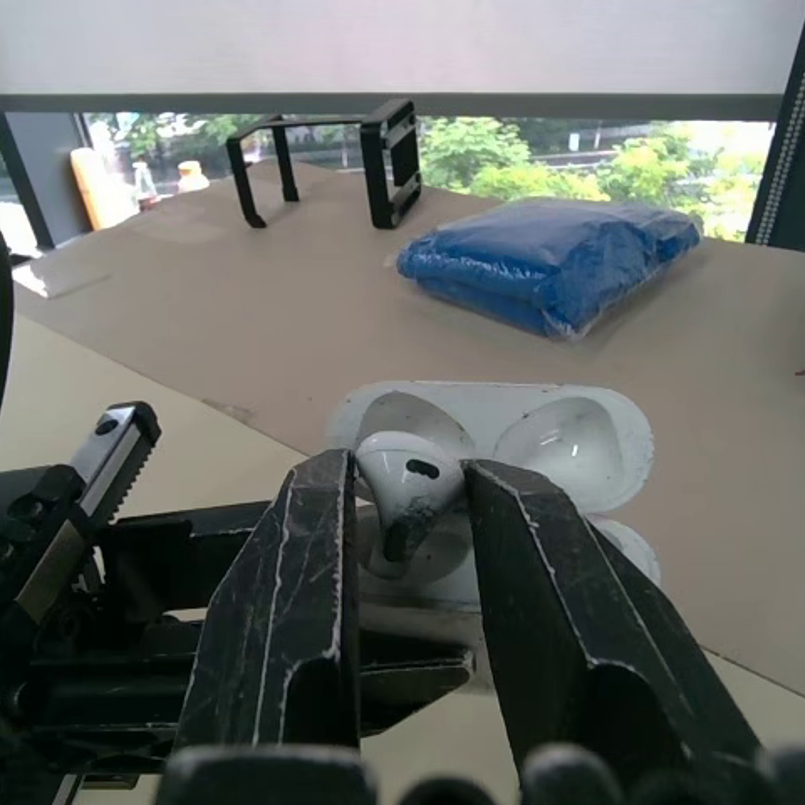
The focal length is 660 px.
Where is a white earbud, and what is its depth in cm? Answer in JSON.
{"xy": [411, 477], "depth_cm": 9.4}
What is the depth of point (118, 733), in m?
0.098
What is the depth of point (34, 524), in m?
0.117
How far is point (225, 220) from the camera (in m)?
0.633
